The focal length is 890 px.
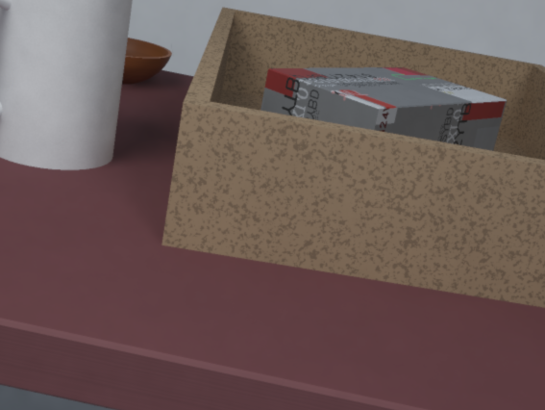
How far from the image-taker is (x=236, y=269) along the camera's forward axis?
1.457 ft

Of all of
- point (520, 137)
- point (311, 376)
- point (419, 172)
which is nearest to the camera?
point (311, 376)

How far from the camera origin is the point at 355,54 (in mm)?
813

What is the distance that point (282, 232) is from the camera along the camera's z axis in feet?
1.49

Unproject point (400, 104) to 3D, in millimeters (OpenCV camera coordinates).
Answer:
(84, -66, 588)

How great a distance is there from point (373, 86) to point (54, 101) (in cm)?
23.0

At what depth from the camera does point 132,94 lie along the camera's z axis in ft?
2.47

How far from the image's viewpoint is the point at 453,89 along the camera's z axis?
2.246 ft

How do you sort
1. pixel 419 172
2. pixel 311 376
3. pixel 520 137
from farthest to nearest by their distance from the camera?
pixel 520 137 → pixel 419 172 → pixel 311 376

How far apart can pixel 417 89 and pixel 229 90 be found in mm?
224

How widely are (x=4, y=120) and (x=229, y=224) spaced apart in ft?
0.56

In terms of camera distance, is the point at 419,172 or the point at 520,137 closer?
the point at 419,172

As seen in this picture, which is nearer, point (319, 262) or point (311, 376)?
point (311, 376)

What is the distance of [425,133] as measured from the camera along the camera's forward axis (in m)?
0.61

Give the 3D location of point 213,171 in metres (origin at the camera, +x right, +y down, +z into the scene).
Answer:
(-0.029, -0.016, 0.443)

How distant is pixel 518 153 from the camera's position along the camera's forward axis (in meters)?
0.79

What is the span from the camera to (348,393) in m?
0.35

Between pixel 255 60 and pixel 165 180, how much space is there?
0.947ft

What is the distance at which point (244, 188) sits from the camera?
44.6cm

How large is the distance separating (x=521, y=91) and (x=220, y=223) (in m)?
0.47

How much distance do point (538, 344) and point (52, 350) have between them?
0.737 feet

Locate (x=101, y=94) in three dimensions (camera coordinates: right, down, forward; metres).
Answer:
(-0.103, -0.066, 0.537)
